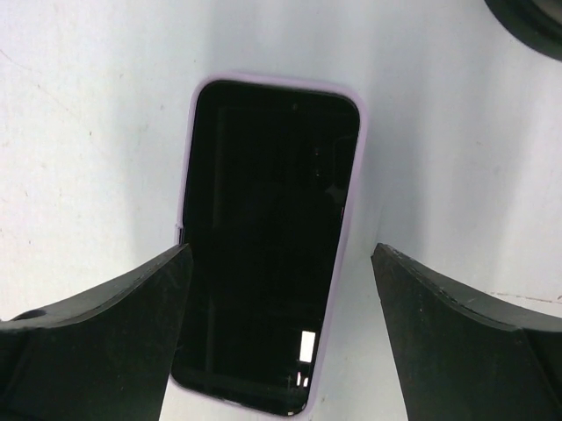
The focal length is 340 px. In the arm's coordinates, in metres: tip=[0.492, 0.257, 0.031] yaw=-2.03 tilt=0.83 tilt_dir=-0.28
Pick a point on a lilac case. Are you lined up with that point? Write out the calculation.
Lilac case: at (339, 249)
Where the gripper would land if lowered vertically: (283, 250)
Error right in the image ~ 0.024 m
Error up in the image ~ 0.001 m
Image right, in the arm's axes = (cos(yaw), sin(yaw)) = (cos(-2.03), sin(-2.03)) = (-0.443, -0.896)
Image up, in the arm's axes = (-sin(yaw), cos(yaw)) = (0.896, -0.443)
Move = error right * image right + error up * image up = 0.024 * (-0.443, -0.896) + 0.001 * (0.896, -0.443) = (-0.010, -0.022) m
New position = tip + move = (0.492, 0.257) + (-0.010, -0.022) = (0.482, 0.235) m
Length of the move = sqrt((-0.010)**2 + (-0.022)**2) = 0.024 m
Lined up (within 0.02 m)? 0.024 >= 0.02, so no
